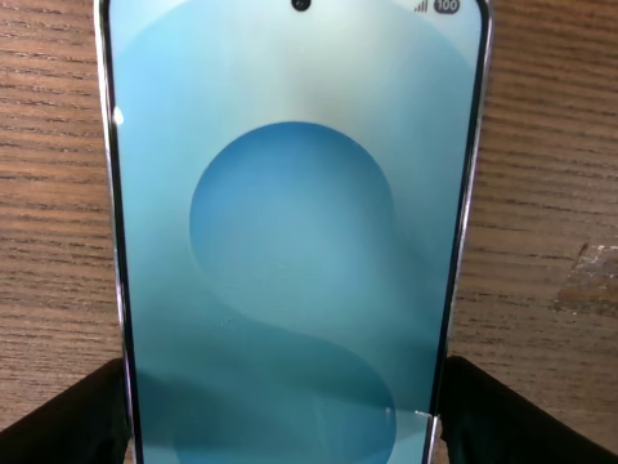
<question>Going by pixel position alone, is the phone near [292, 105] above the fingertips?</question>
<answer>yes</answer>
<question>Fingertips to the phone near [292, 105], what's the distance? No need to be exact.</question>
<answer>6 cm</answer>
